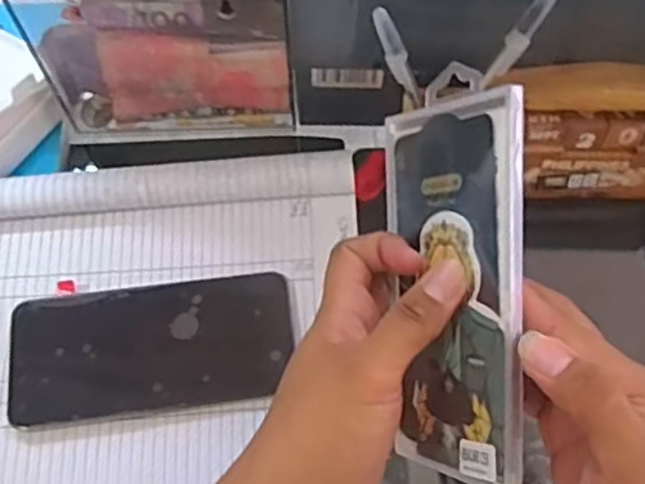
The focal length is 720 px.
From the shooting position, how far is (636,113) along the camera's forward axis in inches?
17.01

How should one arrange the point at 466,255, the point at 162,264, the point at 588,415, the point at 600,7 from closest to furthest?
the point at 588,415
the point at 466,255
the point at 600,7
the point at 162,264

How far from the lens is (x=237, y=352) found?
0.433 meters

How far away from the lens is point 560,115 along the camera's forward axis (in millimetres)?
431

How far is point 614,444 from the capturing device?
10.18 inches

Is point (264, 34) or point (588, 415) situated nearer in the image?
point (588, 415)

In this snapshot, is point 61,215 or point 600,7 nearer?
point 600,7

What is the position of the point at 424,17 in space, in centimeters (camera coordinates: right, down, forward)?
(6.0, -13.2, 41.8)

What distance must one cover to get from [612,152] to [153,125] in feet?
1.006

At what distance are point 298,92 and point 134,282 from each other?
0.159m

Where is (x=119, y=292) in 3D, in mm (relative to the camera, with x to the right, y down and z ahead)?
(-121, 30, 436)

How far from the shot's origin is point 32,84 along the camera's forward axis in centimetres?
45.8

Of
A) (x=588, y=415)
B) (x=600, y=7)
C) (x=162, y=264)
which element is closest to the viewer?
(x=588, y=415)

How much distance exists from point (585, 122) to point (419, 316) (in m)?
0.204

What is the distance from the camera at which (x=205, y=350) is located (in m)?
0.432

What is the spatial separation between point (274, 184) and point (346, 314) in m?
0.162

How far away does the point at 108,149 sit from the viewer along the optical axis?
514 millimetres

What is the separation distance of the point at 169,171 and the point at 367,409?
24.6cm

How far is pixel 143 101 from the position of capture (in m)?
0.482

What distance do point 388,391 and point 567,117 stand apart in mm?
232

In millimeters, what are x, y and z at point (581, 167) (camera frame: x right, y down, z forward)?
(167, -48, 454)

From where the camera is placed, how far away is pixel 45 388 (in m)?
0.417
